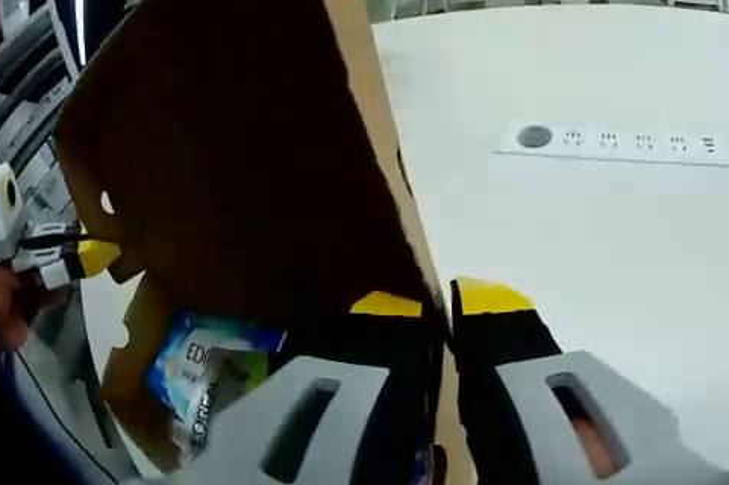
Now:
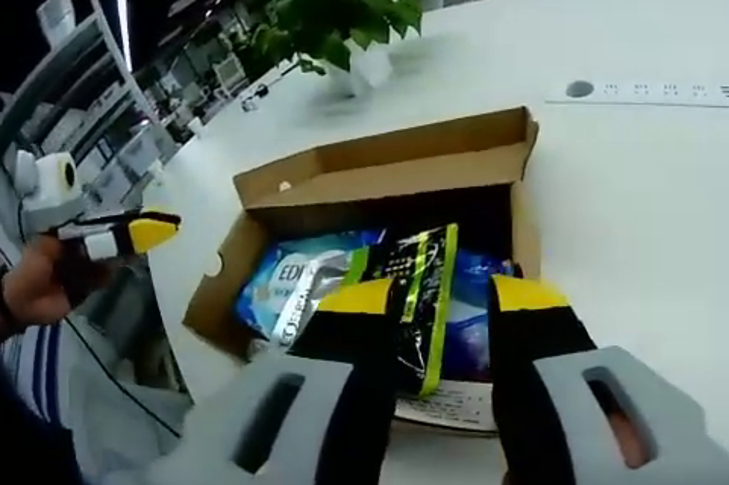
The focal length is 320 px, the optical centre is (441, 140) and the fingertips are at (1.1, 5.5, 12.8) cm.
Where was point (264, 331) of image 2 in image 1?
[178, 412]
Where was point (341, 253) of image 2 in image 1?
[245, 348]
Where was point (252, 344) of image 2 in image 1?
[170, 423]
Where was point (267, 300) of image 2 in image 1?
[178, 379]
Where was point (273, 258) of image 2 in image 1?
[182, 328]
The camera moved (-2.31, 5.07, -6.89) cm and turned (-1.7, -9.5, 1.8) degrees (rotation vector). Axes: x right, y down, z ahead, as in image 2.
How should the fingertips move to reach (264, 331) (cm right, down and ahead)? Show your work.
Same point in image 1: (178, 412)
Lens distortion: too large to triangulate
Estimated depth ≈ 22.4 cm
Right of the camera ≈ -16.4 cm
Down from the camera ≈ 17.7 cm
Offset = (right, down, depth) − fingertips = (-16.4, 17.7, 22.4) − (1.1, 5.5, 12.8) = (-17.5, 12.2, 9.6) cm
Between the fingers? no
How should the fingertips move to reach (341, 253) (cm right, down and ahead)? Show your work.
Same point in image 1: (245, 348)
Lens distortion: too large to triangulate
Estimated depth ≈ 25.2 cm
Right of the camera ≈ -8.5 cm
Down from the camera ≈ 9.7 cm
Offset = (right, down, depth) − fingertips = (-8.5, 9.7, 25.2) − (1.1, 5.5, 12.8) = (-9.6, 4.2, 12.4) cm
Between the fingers? no
